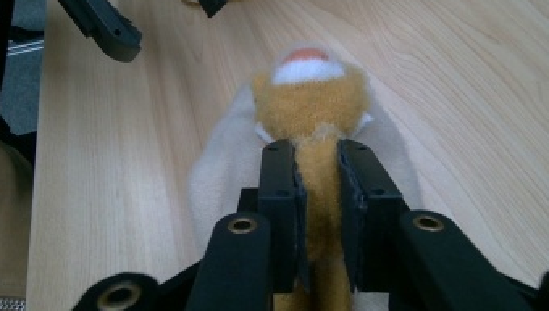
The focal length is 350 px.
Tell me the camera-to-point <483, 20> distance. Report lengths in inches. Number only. 11.2
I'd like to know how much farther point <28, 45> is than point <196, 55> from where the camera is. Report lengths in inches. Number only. 42.7
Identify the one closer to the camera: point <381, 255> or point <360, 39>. point <381, 255>
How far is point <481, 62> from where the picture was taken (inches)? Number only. 10.3
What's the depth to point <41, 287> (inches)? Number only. 7.8
